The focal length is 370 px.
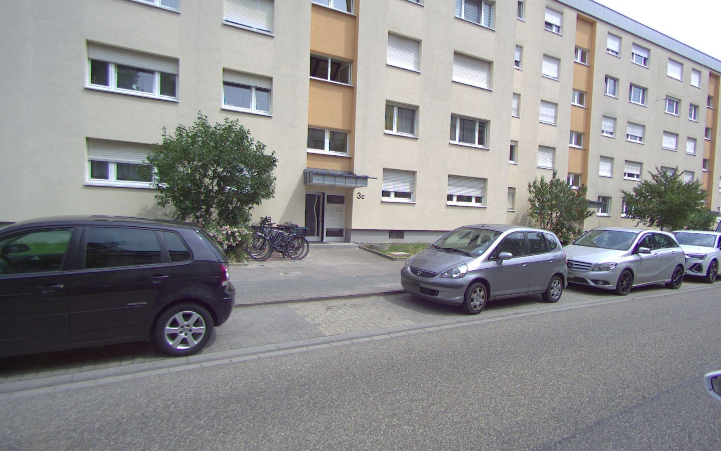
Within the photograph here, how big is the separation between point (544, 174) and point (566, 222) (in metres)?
4.01

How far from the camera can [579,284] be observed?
9654 mm

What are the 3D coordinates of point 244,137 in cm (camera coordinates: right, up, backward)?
(-315, 229, -1013)

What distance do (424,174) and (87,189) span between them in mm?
12462

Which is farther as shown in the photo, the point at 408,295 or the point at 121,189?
the point at 121,189

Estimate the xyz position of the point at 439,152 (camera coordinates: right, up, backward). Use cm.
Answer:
(366, 323, -1708)

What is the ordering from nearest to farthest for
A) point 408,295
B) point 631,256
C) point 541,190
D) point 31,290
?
point 31,290, point 408,295, point 631,256, point 541,190

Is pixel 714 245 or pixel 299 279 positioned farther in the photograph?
pixel 714 245

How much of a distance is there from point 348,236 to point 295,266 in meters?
5.59

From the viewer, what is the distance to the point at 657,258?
9.62 m

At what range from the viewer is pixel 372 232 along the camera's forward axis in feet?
51.9

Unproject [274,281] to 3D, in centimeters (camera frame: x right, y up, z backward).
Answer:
(-180, -112, -775)

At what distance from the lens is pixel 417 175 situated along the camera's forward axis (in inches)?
652

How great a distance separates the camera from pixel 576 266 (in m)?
9.09

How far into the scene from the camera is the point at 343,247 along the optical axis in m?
13.8

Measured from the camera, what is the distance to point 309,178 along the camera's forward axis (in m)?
13.7

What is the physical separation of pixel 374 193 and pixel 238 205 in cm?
572

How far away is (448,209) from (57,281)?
51.1 feet

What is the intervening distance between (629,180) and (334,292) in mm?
30265

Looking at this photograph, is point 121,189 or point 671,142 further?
point 671,142

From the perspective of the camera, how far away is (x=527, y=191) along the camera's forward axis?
2343 centimetres

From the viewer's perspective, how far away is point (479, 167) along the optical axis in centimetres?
1815

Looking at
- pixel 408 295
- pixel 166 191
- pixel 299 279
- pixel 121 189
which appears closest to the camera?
pixel 408 295
